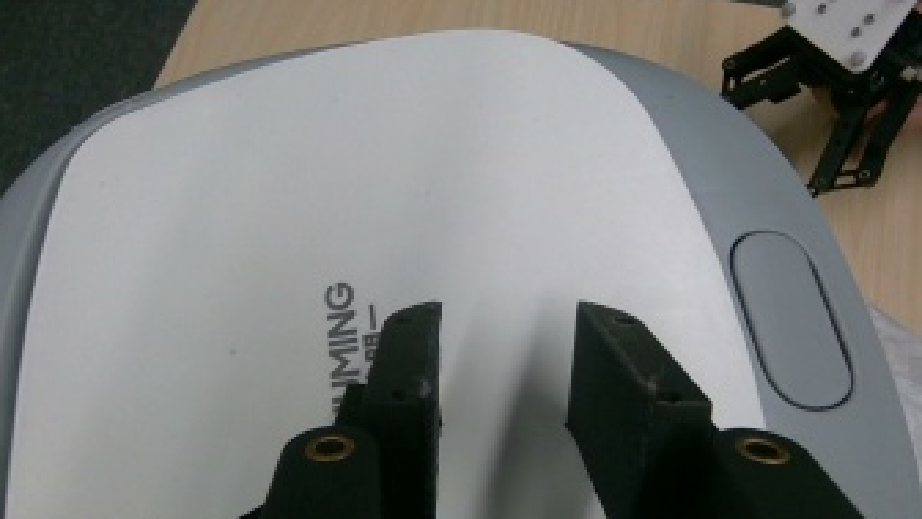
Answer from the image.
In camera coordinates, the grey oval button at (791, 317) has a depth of 5.1 inches.
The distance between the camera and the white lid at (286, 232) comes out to 5.5 inches.
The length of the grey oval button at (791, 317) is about 1.6 inches.
